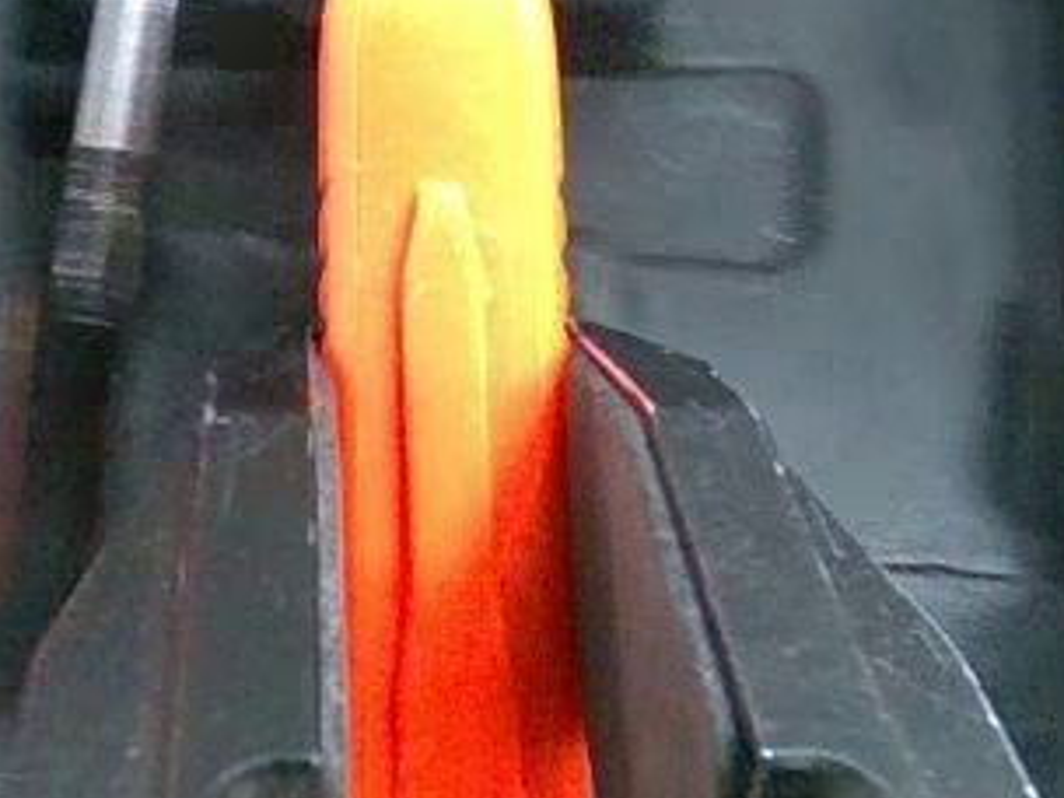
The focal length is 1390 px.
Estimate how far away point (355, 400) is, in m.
0.09
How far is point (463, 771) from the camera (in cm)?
8.4
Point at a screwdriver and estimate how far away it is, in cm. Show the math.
Location: (442, 92)
Endpoints: (323, 184), (560, 174)
Size in pixels = sqrt((560 - 323)^2 + (184 - 174)^2) = 237 px
Physical size: about 1.6 cm
Depth = focal length * physical size / size in pixels = 1390 * 1.6 / 237 = 9.4 cm
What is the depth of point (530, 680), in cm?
8.4
